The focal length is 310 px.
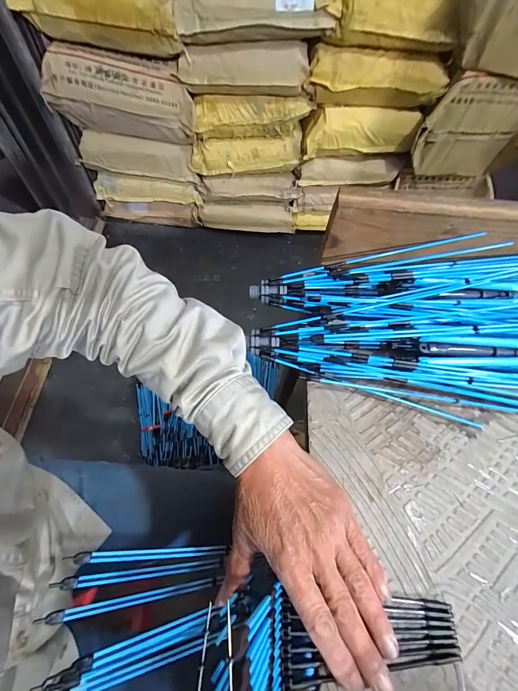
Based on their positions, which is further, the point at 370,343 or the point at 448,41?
the point at 448,41

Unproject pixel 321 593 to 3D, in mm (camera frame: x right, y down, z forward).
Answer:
(42, 166, 207)

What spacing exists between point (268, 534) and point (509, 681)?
0.186 meters

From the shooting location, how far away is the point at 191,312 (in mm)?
255

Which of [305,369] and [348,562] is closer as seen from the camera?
[348,562]

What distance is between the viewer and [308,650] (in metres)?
0.206

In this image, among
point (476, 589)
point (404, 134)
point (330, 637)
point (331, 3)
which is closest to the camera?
point (330, 637)

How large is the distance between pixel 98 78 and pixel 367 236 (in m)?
1.097

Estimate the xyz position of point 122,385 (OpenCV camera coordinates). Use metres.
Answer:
(-0.465, 0.137, 1.053)

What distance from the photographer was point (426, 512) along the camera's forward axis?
25.2cm

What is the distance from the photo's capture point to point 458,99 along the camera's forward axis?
36.93 inches

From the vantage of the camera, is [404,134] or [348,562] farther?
[404,134]

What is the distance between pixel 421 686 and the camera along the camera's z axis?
203 mm

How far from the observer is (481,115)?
0.986 metres

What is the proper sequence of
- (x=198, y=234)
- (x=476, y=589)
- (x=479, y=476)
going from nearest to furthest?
(x=476, y=589), (x=479, y=476), (x=198, y=234)

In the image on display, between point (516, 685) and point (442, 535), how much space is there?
9.0 centimetres

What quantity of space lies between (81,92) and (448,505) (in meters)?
1.343

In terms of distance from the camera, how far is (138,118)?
1.024 meters

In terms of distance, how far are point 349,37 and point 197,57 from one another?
44.8cm

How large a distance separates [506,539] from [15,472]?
0.382 m

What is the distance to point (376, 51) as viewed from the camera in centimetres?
88.7

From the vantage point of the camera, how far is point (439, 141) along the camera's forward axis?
1.056m

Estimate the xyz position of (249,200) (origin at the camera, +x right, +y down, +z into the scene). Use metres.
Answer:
(-0.038, -0.599, 1.279)
